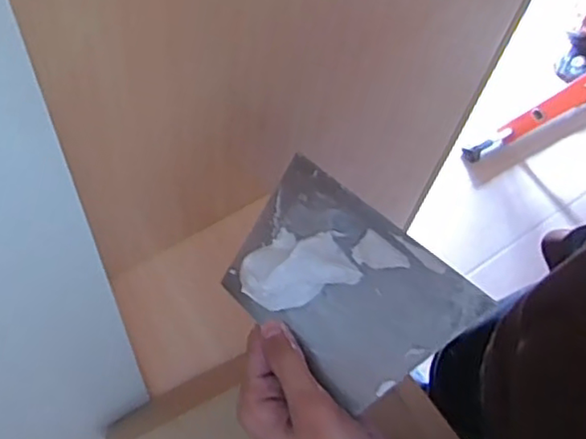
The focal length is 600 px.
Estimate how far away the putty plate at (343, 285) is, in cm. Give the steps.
Endpoints: (288, 165), (490, 316)
Real span: about 14.7 cm
Apparent span = sqrt((490 - 288)^2 + (316 - 165)^2) = 252 px
Distance from the camera = focal length * real span / apparent span = 600 * 14.7 / 252 = 35.0 cm
